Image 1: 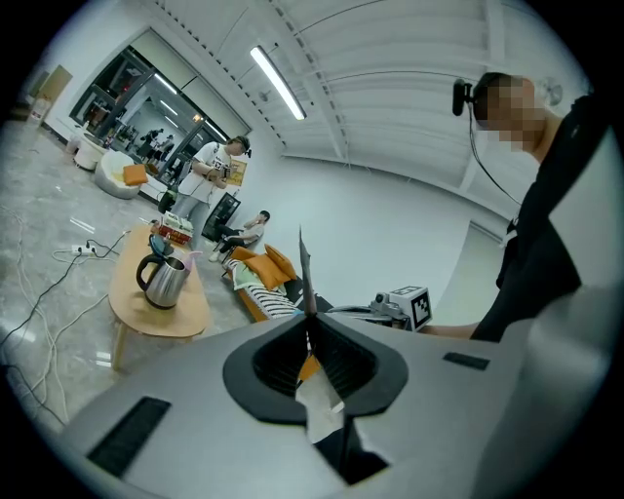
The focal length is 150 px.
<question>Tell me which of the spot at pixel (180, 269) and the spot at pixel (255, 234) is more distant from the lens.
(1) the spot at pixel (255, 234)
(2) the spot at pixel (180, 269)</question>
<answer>1</answer>
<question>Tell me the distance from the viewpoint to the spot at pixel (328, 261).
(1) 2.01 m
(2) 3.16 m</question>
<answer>1</answer>
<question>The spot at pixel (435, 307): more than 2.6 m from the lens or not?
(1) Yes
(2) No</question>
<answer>2</answer>
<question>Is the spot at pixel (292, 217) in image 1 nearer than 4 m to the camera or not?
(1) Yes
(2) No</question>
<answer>1</answer>
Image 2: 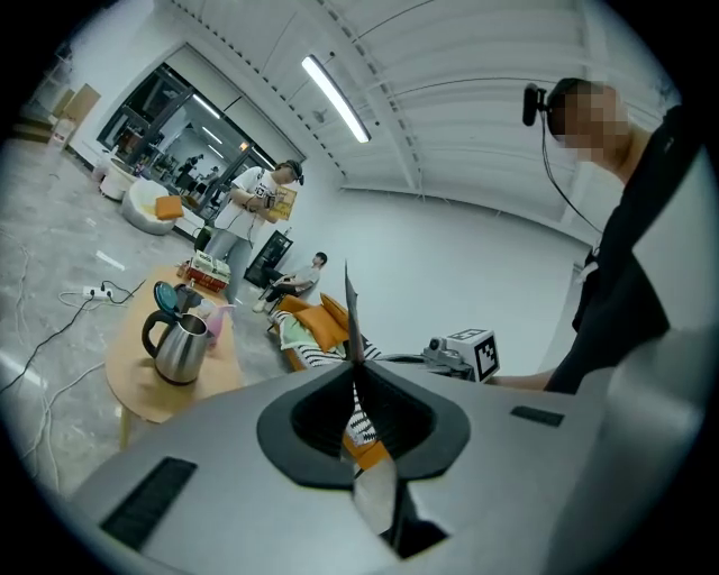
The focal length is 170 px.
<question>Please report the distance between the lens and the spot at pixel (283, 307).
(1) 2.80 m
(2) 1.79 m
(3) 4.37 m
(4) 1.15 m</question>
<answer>2</answer>
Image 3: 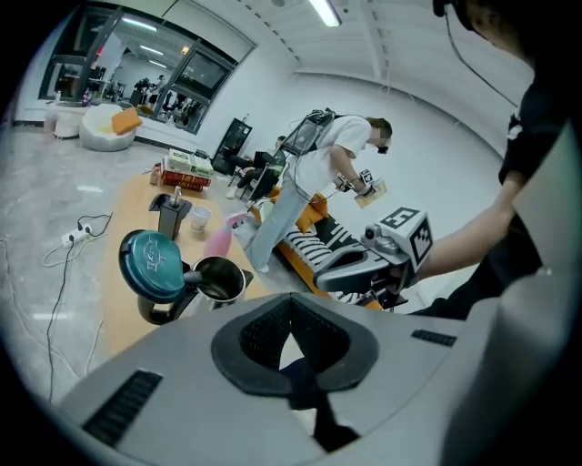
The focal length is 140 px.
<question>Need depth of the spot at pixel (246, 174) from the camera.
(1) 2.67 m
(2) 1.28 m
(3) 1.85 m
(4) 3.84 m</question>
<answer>3</answer>
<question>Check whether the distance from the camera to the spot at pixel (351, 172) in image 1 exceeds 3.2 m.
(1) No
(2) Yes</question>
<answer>1</answer>
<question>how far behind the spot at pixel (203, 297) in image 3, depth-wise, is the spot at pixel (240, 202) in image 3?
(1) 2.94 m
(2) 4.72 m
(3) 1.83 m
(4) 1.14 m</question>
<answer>3</answer>
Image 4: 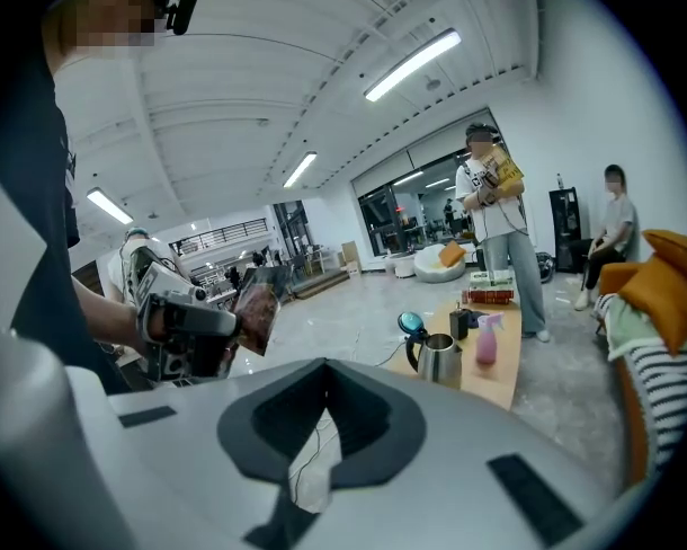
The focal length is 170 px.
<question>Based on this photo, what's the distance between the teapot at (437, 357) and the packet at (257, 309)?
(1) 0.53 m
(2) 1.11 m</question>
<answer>1</answer>
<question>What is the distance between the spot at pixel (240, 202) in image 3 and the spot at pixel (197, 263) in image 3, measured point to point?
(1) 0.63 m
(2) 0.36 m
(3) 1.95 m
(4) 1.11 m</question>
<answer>3</answer>
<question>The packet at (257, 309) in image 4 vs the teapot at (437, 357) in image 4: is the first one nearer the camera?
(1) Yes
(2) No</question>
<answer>1</answer>
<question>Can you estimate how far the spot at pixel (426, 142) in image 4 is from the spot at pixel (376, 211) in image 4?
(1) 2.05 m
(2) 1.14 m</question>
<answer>1</answer>
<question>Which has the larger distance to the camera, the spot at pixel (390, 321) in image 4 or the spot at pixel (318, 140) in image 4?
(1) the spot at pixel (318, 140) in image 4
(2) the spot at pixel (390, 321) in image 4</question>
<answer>1</answer>
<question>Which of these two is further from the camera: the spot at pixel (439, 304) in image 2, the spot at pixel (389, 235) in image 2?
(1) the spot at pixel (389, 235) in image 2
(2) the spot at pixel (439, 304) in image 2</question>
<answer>1</answer>
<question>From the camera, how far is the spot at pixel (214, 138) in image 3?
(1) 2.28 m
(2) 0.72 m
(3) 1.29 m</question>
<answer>1</answer>
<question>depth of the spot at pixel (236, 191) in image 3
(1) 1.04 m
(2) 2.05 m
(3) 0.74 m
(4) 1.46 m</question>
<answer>2</answer>
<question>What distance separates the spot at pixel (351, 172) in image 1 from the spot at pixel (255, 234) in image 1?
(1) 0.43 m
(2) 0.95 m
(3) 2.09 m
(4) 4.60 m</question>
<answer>3</answer>
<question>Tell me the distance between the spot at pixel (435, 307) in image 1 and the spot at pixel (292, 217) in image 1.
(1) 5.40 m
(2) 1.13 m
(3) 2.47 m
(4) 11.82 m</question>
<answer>3</answer>
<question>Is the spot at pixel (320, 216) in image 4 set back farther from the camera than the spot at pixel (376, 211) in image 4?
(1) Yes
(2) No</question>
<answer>1</answer>
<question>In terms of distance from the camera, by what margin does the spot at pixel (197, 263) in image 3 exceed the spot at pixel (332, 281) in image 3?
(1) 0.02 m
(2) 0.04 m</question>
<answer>2</answer>
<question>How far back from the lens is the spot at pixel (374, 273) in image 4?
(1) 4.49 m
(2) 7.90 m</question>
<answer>1</answer>
